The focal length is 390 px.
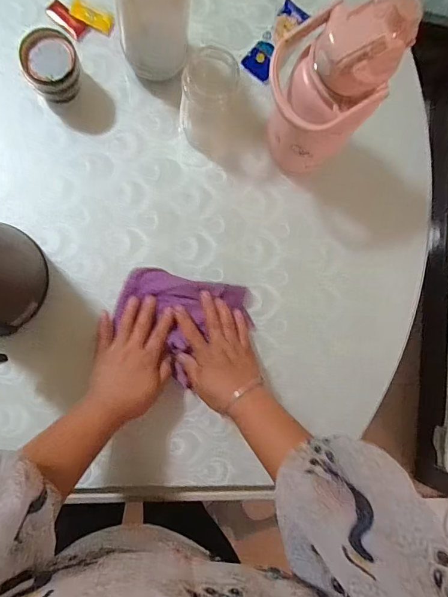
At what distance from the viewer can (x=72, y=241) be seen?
0.52 meters

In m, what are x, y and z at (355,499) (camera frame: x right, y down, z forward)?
(0.121, 0.185, 0.349)

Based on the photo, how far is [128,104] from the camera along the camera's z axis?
55.0 cm

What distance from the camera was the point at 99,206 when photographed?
0.53 metres

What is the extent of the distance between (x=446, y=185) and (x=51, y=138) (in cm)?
128.6

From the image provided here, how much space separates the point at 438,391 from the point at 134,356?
1168 millimetres

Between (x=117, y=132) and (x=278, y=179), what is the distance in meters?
0.23

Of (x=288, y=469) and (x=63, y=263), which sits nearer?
(x=288, y=469)

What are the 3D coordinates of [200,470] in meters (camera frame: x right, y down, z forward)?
(-0.034, 0.243, 0.524)

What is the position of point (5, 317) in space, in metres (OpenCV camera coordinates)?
(-0.275, 0.024, 0.469)

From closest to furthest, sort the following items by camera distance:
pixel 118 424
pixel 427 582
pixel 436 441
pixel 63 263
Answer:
1. pixel 427 582
2. pixel 118 424
3. pixel 63 263
4. pixel 436 441

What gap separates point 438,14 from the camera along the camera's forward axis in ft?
3.99

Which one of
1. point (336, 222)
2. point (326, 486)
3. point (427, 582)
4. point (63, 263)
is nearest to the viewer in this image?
point (427, 582)

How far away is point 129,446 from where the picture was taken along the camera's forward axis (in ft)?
1.68

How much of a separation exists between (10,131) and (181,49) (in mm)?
252

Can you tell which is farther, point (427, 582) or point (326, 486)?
point (326, 486)

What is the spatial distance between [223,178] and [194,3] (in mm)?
248

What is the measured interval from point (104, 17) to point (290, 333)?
50.8 cm

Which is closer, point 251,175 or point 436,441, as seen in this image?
point 251,175

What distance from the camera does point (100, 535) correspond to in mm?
434

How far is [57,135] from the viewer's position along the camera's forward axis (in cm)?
53.7

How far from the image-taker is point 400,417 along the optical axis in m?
1.39

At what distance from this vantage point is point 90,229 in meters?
0.53
